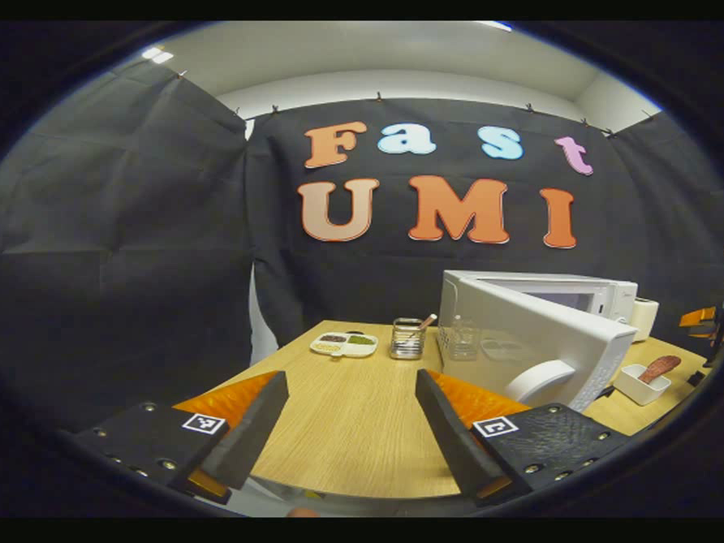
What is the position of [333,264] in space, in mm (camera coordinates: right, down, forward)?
(-107, -32, 993)

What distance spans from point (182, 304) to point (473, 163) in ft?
3.932

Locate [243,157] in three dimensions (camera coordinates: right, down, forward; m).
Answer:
(-0.564, -0.628, 1.047)

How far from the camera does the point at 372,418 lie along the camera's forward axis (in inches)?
13.46

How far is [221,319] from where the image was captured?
0.873m

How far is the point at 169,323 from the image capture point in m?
0.629

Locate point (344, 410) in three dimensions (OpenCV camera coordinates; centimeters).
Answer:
(-2.5, 25.4, 36.3)

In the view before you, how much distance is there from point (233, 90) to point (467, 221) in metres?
1.656

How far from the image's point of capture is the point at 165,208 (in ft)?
2.055

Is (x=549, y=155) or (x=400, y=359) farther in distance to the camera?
(x=549, y=155)

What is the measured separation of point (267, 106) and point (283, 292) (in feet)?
3.873

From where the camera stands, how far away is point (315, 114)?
1000 millimetres

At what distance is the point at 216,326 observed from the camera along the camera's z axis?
2.771 feet

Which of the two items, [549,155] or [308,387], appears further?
[549,155]

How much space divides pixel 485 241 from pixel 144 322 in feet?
3.842

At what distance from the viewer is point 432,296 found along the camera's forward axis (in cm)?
93.9

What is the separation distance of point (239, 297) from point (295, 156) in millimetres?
741

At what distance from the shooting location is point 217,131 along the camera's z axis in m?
0.847

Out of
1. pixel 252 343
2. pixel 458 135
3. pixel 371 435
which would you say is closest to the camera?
pixel 371 435

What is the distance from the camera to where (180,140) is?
64.9 centimetres

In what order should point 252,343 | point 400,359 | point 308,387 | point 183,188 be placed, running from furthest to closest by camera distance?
point 252,343 → point 183,188 → point 400,359 → point 308,387

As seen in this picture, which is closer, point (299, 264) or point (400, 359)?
point (400, 359)

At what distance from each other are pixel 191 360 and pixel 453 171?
1231 millimetres
